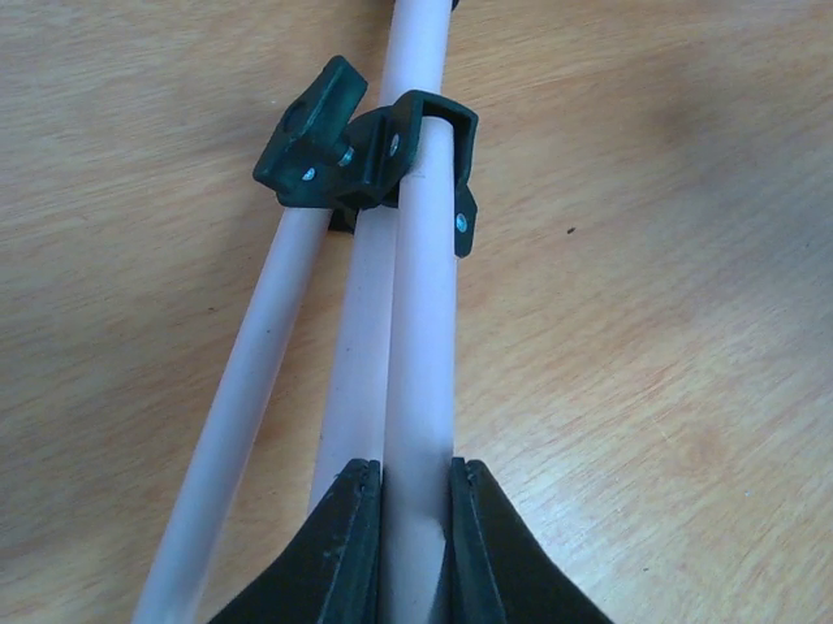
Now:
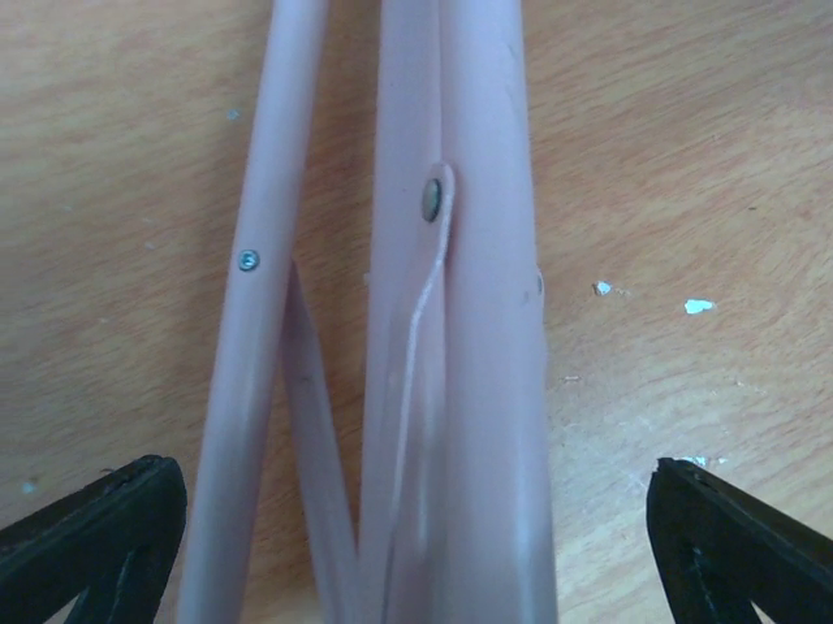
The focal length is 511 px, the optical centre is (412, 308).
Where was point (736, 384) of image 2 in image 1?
out of view
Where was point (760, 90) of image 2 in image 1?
[646, 463]
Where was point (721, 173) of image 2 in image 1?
[621, 541]
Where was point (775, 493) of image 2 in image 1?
out of view
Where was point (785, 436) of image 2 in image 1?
out of view
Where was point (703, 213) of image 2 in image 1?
[609, 579]
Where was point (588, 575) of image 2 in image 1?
out of view
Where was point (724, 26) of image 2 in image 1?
[618, 412]
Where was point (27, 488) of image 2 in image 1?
out of view
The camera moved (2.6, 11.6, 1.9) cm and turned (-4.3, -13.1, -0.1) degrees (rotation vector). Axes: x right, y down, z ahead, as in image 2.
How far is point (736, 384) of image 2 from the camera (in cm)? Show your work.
Same point in image 1: out of view, so can't triangulate
Estimated depth ≈ 15.0 cm
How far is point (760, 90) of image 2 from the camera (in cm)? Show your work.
Same point in image 1: (646, 463)
Lens distortion: small
With the camera's turn undone = (646, 463) rotated by (4.3, 13.1, 0.1) degrees = (799, 442)
Shift in y = 442 − 90 = 352 px
Pixels from centre = 442 − 308 = 134 px
Depth = (focal length × move down − pixels from centre × move ahead) ÷ shift = (511 × 11.6 − 134 × 1.9) ÷ 352 = (5927.6 − 254.6) ÷ 352 = 5673 ÷ 352 = 16.1 cm
